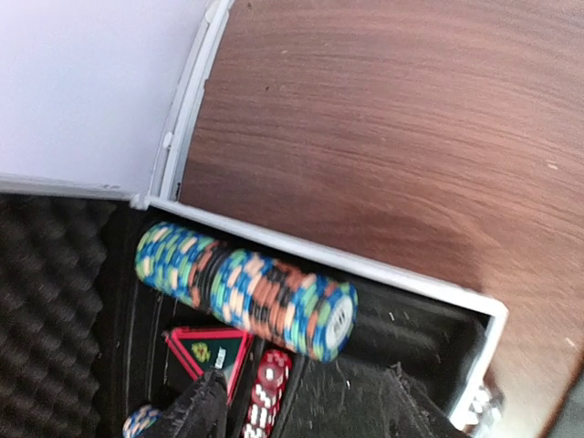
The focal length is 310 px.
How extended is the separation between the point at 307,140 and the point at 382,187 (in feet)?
0.17

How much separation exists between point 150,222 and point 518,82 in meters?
0.24

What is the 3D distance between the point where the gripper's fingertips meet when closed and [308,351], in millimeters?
41

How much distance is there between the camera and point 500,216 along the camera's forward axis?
147mm

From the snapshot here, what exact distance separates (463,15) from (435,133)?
0.304ft

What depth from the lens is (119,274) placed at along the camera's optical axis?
0.530 ft

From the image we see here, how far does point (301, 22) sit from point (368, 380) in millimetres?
232

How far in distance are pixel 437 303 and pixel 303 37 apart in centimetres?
17.9

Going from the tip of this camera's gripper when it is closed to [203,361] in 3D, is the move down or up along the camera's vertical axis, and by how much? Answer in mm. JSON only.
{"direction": "down", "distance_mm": 34}

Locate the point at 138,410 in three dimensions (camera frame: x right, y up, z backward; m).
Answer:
(-0.118, -0.131, -0.174)

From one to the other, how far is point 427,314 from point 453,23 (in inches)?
7.15

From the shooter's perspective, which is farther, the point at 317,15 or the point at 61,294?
the point at 317,15

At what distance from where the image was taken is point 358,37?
6.60 inches

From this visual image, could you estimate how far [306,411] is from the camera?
0.17 m

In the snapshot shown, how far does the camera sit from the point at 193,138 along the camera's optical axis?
0.20 meters

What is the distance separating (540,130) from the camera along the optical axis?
139mm

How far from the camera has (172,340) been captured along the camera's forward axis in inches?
7.23

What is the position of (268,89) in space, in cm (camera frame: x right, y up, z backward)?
(-2.1, 8.8, -18.2)

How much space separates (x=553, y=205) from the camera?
138 mm

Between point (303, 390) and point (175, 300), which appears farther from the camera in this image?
point (175, 300)

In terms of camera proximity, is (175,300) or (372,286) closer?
(372,286)

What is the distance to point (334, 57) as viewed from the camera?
17.1 cm

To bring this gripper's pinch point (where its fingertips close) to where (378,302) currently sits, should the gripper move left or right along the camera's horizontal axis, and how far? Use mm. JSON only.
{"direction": "right", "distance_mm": 40}

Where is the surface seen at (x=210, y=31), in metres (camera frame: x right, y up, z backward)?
(-0.070, 0.153, -0.198)

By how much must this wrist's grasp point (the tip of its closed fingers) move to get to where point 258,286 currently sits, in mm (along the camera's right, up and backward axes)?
(-20, 26, -45)
